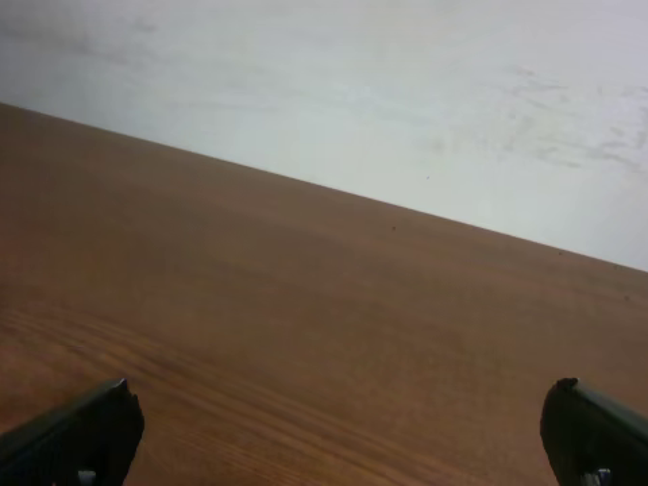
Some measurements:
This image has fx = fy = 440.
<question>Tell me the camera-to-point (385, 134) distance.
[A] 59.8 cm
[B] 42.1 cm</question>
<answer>A</answer>
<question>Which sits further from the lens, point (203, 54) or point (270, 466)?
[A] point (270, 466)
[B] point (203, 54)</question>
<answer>B</answer>
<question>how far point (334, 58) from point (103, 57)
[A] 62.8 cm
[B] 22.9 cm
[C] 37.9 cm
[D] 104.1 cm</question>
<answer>C</answer>
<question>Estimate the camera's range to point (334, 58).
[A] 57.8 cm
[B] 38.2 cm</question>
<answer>A</answer>
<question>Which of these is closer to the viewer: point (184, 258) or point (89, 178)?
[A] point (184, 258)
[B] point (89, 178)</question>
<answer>A</answer>
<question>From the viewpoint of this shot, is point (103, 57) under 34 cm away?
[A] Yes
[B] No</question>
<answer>B</answer>
